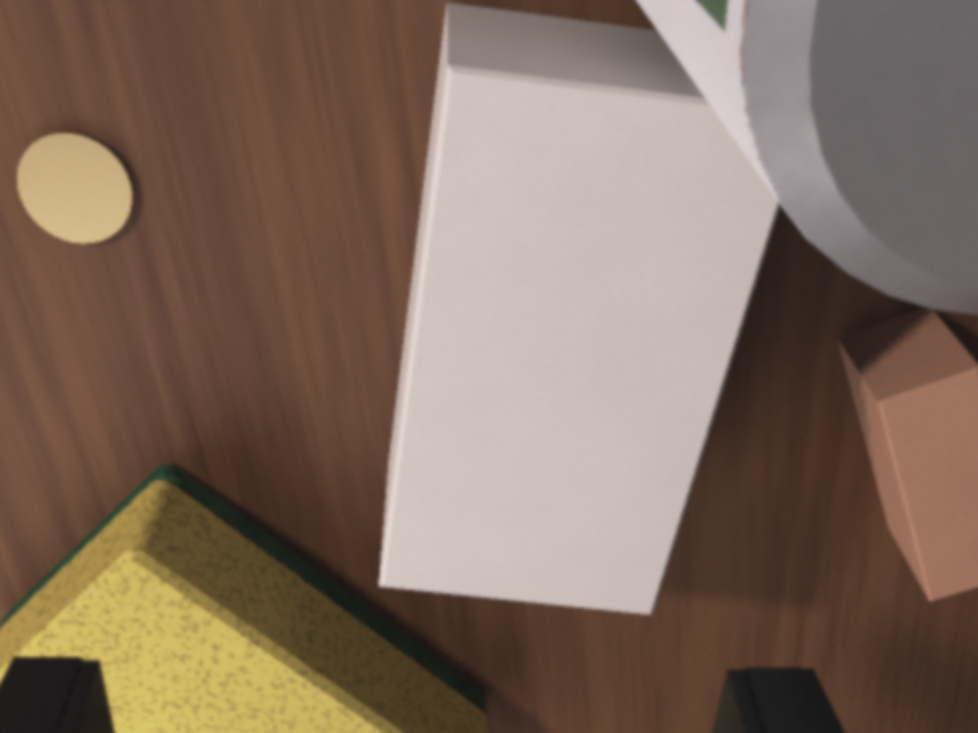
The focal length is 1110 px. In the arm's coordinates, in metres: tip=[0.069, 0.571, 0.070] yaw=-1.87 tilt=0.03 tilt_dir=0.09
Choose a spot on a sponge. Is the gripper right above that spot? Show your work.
Sponge: pixel (251, 698)
Spot straight below the gripper: (424, 361)
Gap right in the picture ≈ -0.039 m
Gap up in the picture ≈ -0.096 m
Picture right, in the arm's axes = (cos(yaw), sin(yaw)) = (cos(-1.87), sin(-1.87)) = (-0.295, -0.956)
Picture up, in the arm's axes = (-sin(yaw), cos(yaw)) = (0.956, -0.295)
Move = gap right × picture right + gap up × picture up = -0.039 × (-0.295, -0.956) + (-0.096) × (0.956, -0.295) = (-0.080, 0.066) m
Target = tip + move = (0.069, 0.571) + (-0.080, 0.066) = (-0.011, 0.637) m
Distance to move = √((-0.080)² + 0.066²) = 0.104 m
Lined up (within 0.02 m)? 0.104 ≥ 0.02, so no
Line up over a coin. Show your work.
Coin: pixel (75, 186)
Spot straight below the gripper: (424, 361)
Gap right in the picture ≈ -0.071 m
Gap up in the picture ≈ 0.015 m
Picture right, in the arm's axes = (cos(yaw), sin(yaw)) = (cos(-1.87), sin(-1.87)) = (-0.295, -0.956)
Picture up, in the arm's axes = (-sin(yaw), cos(yaw)) = (0.956, -0.295)
Move = gap right × picture right + gap up × picture up = -0.071 × (-0.295, -0.956) + 0.015 × (0.956, -0.295) = (0.035, 0.063) m
Target = tip + move = (0.069, 0.571) + (0.035, 0.063) = (0.104, 0.634) m
Distance to move = √(0.035² + 0.063²) = 0.072 m
Lined up already (within 0.02 m)? 0.072 ≥ 0.02, so no
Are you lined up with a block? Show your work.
Block: pixel (931, 452)
Spot straight below the gripper: (424, 361)
Gap right in the picture ≈ 0.104 m
Gap up in the picture ≈ -0.029 m
Picture right, in the arm's axes = (cos(yaw), sin(yaw)) = (cos(-1.87), sin(-1.87)) = (-0.295, -0.956)
Picture up, in the arm's axes = (-sin(yaw), cos(yaw)) = (0.956, -0.295)
Move = gap right × picture right + gap up × picture up = 0.104 × (-0.295, -0.956) + (-0.029) × (0.956, -0.295) = (-0.058, -0.091) m
Target = tip + move = (0.069, 0.571) + (-0.058, -0.091) = (0.011, 0.480) m
Distance to move = √((-0.058)² + (-0.091)²) = 0.108 m
Lined up (within 0.02 m)? 0.108 ≥ 0.02, so no
